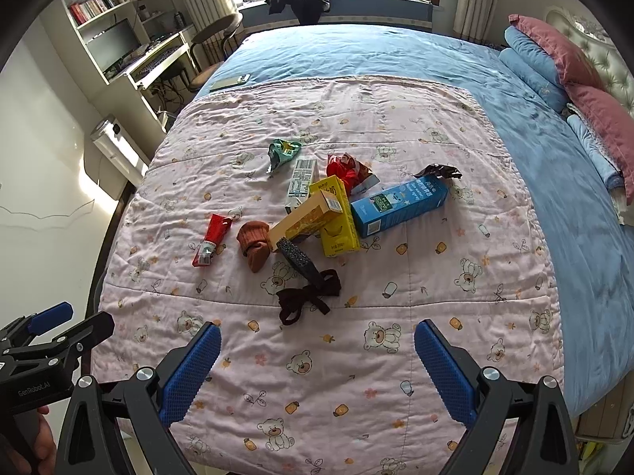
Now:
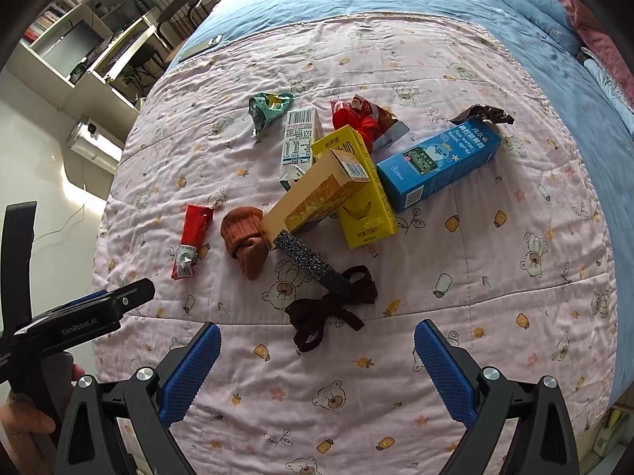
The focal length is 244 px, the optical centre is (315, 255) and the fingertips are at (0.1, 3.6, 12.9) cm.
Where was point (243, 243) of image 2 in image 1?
[253, 245]
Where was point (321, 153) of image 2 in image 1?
[314, 191]
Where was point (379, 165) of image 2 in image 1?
[352, 204]
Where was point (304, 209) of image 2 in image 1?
[299, 225]
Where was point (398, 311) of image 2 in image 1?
[355, 304]
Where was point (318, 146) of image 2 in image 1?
[314, 187]
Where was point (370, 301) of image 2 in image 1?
[336, 295]
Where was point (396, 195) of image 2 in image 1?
[360, 224]
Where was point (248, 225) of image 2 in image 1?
[258, 233]
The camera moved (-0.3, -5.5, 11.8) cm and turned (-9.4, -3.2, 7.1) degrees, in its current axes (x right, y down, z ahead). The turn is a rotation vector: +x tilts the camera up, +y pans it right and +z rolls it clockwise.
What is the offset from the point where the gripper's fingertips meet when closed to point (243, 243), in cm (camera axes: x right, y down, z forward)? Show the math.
In image 1: (253, 245)
Lens distortion: small
Without the rotation = (253, 245) rotated by (9.4, 3.2, -7.1) degrees = (263, 212)
Disparity in y = 212 - 243 = -31 px
Pixels from centre = 212 - 255 = -43 px
Depth = (focal length × move down - pixels from centre × move ahead) / disparity = (244 × (-5.5) - (-43) × 11.8) / (-31) = (-1342 - (-507.4)) / (-31) = -834.6 / (-31) = 26.9 cm
Right of the camera ≈ -8.2 cm
Down from the camera ≈ -1.3 cm
From the fingertips = (right, down, depth) - fingertips = (-8.2, -1.3, 26.9) - (0.1, 3.6, 12.9) = (-8.3, -4.9, 14.0) cm
Between the fingers? no
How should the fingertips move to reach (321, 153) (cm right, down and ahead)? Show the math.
In image 1: (314, 191)
Lens distortion: small
Without the rotation = (314, 191) rotated by (9.4, 3.2, -7.1) degrees = (317, 146)
Disparity in y = 146 - 153 = -7 px, too small to triangulate
Estimated depth ≈ 24.0 cm
Right of the camera ≈ 0.6 cm
Down from the camera ≈ -10.7 cm
From the fingertips = (right, down, depth) - fingertips = (0.6, -10.7, 24.0) - (0.1, 3.6, 12.9) = (0.5, -14.3, 11.1) cm
Between the fingers? no
